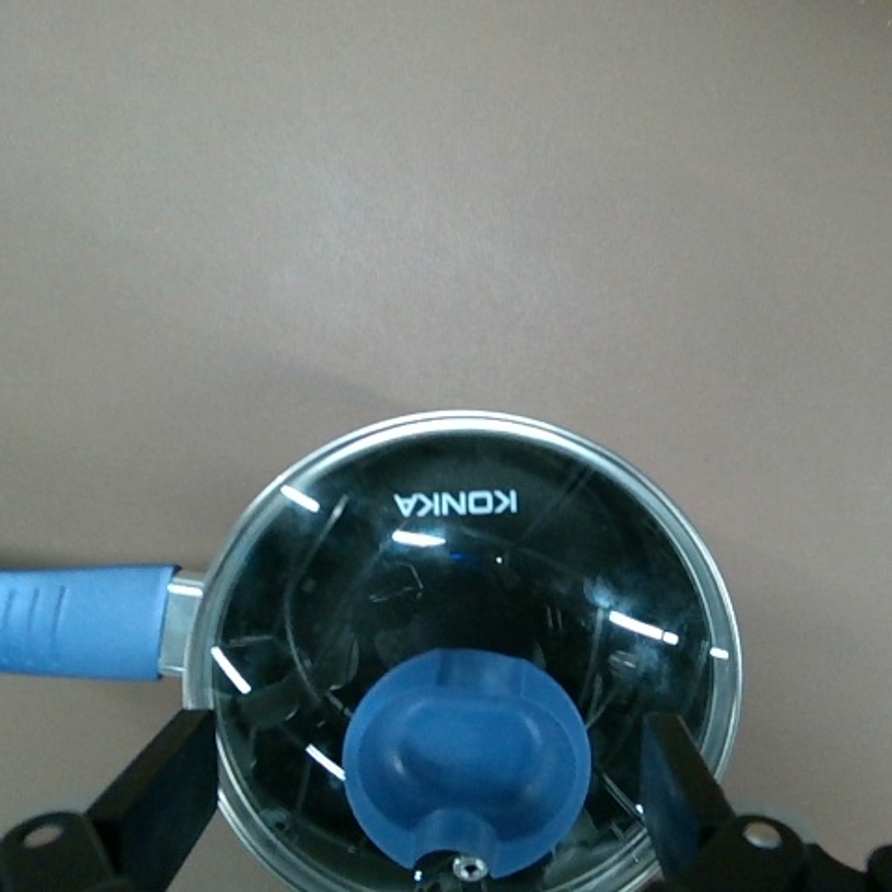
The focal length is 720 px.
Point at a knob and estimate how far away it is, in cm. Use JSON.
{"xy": [467, 753], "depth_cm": 17.2}
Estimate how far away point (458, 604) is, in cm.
20.9
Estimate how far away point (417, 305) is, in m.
0.301
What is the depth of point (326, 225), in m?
0.297
